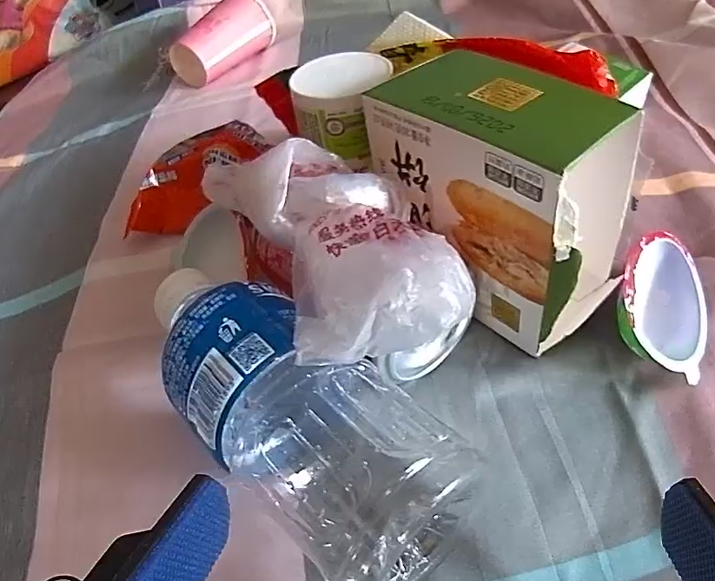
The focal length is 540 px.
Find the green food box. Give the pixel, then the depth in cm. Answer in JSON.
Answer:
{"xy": [499, 180], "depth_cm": 17.5}

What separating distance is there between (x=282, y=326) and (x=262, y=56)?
1.332 feet

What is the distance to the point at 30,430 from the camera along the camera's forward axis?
0.777 feet

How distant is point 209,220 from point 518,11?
40.4cm

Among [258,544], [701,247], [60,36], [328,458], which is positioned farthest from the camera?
[60,36]

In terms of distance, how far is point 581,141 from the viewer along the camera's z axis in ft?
0.535

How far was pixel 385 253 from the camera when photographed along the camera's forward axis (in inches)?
6.12

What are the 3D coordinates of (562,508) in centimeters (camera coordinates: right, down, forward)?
(7.6, 8.2, 17.8)

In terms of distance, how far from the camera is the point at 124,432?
0.228 m

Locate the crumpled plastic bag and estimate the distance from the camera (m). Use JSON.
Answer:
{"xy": [360, 241], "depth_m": 0.163}

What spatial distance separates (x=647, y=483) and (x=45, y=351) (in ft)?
1.033

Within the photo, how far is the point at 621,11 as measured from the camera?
1.438 feet

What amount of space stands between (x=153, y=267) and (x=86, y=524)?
0.499ft

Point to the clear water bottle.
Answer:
(316, 432)

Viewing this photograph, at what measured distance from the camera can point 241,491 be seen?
202 mm

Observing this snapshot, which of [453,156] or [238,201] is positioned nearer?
[453,156]

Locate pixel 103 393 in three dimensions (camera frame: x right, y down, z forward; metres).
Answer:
(-0.129, 0.048, 0.244)

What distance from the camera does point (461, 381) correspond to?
221 millimetres

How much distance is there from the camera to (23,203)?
0.395 m

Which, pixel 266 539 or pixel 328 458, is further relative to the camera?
pixel 266 539
